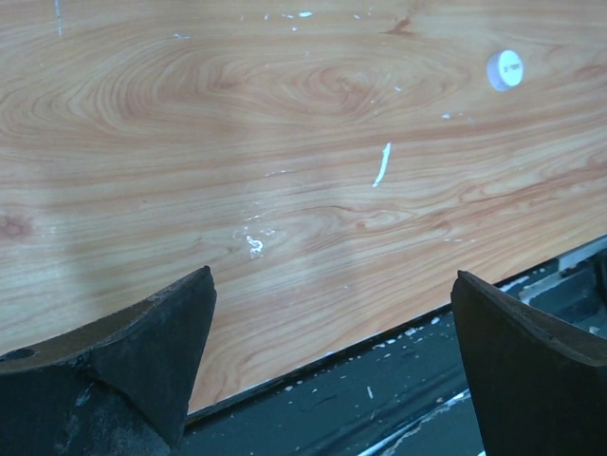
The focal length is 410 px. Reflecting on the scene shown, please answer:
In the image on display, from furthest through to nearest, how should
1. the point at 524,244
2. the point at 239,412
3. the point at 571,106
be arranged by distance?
the point at 571,106 → the point at 524,244 → the point at 239,412

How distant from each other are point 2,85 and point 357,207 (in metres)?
0.192

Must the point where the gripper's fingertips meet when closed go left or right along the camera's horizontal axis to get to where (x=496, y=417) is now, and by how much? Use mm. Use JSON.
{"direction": "right", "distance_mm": 41}

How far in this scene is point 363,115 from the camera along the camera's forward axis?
0.272 metres

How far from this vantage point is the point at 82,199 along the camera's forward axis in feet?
0.675

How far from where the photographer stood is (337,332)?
261mm

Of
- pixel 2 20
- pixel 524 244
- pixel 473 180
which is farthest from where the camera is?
pixel 524 244

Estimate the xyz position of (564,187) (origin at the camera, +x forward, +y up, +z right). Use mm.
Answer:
(361, 38, 243)

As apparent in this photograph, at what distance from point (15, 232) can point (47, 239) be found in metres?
0.013

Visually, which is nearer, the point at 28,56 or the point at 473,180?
the point at 28,56

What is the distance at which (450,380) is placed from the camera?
299mm

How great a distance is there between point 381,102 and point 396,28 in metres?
0.056

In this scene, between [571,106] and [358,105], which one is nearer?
[358,105]

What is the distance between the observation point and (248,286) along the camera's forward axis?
0.238 meters

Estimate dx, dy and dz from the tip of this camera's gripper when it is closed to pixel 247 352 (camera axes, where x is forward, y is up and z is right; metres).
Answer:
(0.088, -0.053, -0.043)

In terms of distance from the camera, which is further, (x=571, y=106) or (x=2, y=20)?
(x=571, y=106)

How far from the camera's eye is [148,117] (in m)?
0.218

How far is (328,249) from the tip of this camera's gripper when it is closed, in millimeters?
111

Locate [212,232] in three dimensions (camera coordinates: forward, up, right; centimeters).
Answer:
(23.1, -0.2, -4.9)

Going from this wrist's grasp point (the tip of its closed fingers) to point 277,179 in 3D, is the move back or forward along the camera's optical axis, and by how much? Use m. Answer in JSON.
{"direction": "forward", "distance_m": 0.098}

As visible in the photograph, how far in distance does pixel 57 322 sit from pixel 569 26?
46.8 cm

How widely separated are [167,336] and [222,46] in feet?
0.593

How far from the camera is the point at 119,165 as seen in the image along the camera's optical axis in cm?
21.3

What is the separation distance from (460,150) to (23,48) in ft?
0.895

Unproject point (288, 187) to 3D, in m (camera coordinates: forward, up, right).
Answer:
(0.249, 0.024, -0.008)

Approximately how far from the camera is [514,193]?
0.331 m

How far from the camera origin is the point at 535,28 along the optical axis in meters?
0.346
